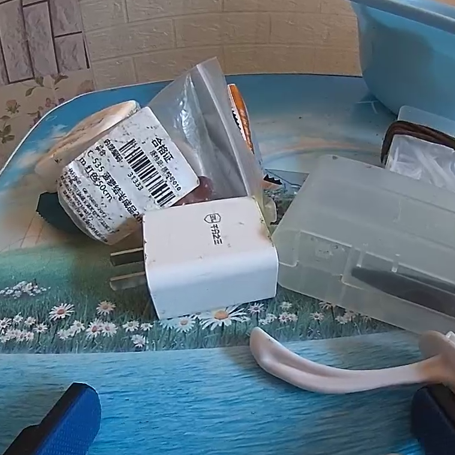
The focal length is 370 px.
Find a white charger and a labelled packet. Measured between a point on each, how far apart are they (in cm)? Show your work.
White charger: at (210, 256), depth ≈ 12.0 cm
Labelled packet: at (133, 172), depth ≈ 13.3 cm
Difference across the image ≈ 4.7 cm
Depth difference = 13.3 − 12.0 = 1.3 cm
Total distance = √(difference across the image² + depth difference²) = √(4.7² + 1.3²) = 4.9 cm
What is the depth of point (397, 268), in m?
0.11
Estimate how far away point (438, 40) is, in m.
0.16
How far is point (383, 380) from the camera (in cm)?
10.7
